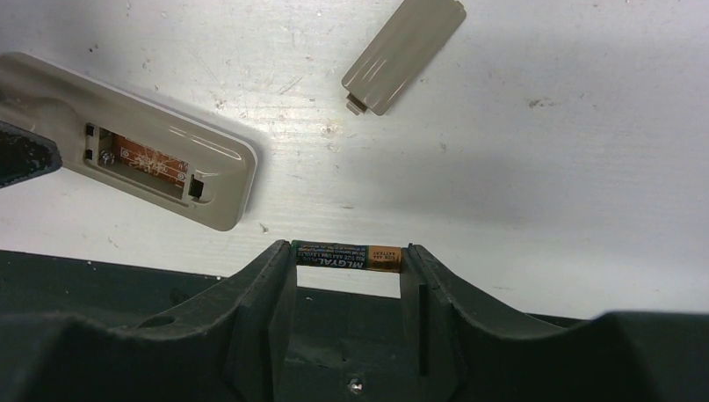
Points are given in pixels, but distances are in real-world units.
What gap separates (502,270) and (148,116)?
195 millimetres

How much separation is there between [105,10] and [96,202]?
10.7 cm

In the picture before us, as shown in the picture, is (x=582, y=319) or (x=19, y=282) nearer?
(x=582, y=319)

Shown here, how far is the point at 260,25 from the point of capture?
170 millimetres

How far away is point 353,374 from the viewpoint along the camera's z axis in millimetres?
254

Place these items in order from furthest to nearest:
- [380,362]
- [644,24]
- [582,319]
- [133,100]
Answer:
1. [380,362]
2. [582,319]
3. [133,100]
4. [644,24]

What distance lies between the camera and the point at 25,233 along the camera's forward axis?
0.24m

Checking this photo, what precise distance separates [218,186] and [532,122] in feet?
0.49

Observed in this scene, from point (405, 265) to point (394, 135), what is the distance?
0.07 metres

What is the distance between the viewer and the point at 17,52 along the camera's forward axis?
18.8cm

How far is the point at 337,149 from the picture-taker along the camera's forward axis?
0.624 feet

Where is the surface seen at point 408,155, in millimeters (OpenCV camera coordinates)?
(26, -22, 187)

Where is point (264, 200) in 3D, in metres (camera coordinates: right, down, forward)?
(-0.049, 0.000, 0.208)

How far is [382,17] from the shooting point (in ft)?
0.53

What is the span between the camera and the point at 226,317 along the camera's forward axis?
0.07 meters

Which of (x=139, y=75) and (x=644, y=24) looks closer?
(x=644, y=24)

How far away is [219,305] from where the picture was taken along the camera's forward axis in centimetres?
8.3

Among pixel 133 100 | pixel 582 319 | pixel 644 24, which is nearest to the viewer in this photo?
pixel 644 24

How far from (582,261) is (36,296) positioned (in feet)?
1.14

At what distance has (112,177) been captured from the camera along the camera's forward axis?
18.8 cm

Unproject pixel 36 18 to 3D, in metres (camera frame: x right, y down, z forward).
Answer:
(-0.152, -0.087, 0.181)

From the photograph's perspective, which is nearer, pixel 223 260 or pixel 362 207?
pixel 362 207

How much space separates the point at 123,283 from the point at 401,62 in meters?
0.22
